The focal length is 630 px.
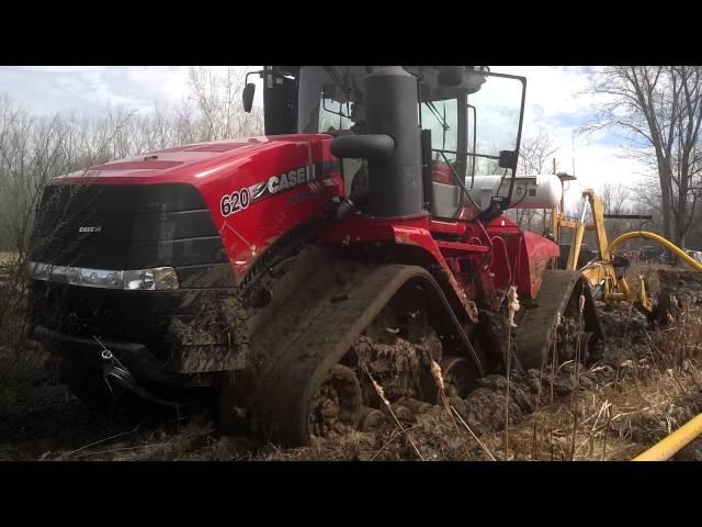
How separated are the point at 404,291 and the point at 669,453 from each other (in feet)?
6.74

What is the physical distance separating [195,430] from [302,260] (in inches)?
51.6

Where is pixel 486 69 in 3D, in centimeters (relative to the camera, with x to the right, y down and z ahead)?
(117, -168, 548)

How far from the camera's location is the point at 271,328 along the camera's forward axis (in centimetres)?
401

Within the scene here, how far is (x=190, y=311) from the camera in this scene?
3570 mm

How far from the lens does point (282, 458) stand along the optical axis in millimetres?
3541

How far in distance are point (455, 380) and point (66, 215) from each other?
128 inches

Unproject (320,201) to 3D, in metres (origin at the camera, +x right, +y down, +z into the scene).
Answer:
(-0.22, -0.46, 4.65)

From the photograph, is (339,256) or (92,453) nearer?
(92,453)

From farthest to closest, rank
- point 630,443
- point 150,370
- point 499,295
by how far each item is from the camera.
point 499,295 > point 630,443 > point 150,370

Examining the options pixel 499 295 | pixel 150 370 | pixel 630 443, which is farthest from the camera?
pixel 499 295

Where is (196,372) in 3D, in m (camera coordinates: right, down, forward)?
(-0.87, 0.62, 3.58)

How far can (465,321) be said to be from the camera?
17.8 feet

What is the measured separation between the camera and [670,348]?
668 centimetres

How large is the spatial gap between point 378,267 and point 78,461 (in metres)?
2.26

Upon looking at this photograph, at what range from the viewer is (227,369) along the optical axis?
363 cm

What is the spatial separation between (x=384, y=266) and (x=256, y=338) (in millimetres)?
1110

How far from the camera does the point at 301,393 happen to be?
363 cm

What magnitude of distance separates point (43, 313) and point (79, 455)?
2.95 ft

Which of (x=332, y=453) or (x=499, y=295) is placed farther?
(x=499, y=295)

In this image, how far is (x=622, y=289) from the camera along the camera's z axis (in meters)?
10.2

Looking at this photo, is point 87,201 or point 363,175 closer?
point 87,201

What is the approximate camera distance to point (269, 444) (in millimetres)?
3713
